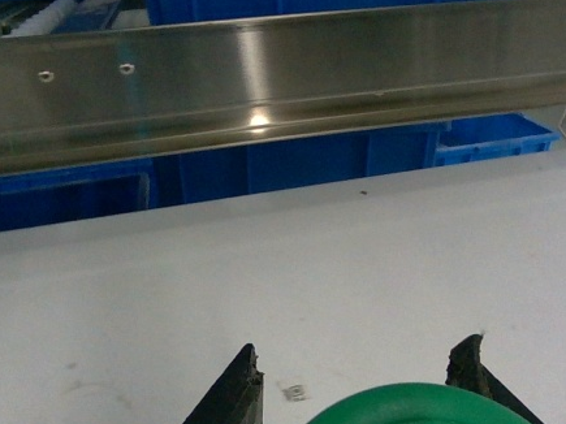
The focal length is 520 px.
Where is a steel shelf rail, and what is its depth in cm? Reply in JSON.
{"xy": [379, 85], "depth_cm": 42.0}
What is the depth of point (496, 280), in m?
0.430
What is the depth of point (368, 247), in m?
0.456
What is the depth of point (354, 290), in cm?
41.6
